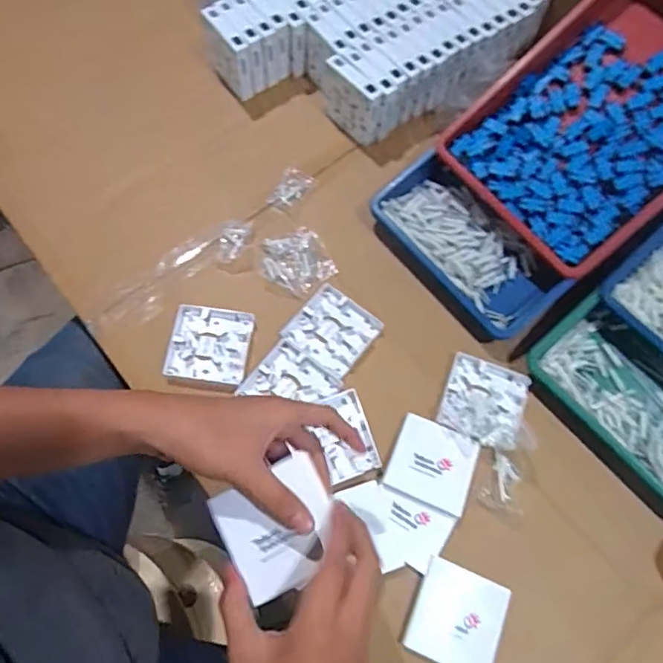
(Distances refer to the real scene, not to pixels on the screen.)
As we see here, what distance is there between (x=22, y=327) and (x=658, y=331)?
1417 mm

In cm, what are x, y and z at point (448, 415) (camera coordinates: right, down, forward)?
(12.9, 9.3, 58.4)

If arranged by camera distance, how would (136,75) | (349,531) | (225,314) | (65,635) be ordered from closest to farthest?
(65,635) → (349,531) → (225,314) → (136,75)

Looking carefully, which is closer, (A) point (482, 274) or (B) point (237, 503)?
(B) point (237, 503)

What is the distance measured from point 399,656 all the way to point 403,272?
41.7 cm

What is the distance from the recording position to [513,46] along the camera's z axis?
0.762m

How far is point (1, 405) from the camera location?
0.361m

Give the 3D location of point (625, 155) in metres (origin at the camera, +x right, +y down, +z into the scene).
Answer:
(0.342, -0.204, 0.615)

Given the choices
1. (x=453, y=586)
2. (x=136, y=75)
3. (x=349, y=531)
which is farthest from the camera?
(x=136, y=75)

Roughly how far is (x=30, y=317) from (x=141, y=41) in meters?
0.870

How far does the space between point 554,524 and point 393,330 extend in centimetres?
26.9

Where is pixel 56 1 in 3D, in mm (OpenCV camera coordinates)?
(-424, -509, 815)

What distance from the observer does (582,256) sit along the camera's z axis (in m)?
0.601

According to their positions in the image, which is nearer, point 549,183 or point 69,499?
point 69,499

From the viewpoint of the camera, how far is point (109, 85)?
2.599ft

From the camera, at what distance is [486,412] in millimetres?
587

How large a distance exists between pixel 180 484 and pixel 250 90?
31.02 inches

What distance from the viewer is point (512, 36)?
742 millimetres

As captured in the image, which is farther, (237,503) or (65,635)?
(237,503)

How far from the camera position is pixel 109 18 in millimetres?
796

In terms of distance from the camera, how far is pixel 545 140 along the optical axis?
0.647 m

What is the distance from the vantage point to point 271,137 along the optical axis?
28.97 inches

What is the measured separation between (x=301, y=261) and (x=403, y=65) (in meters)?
0.294
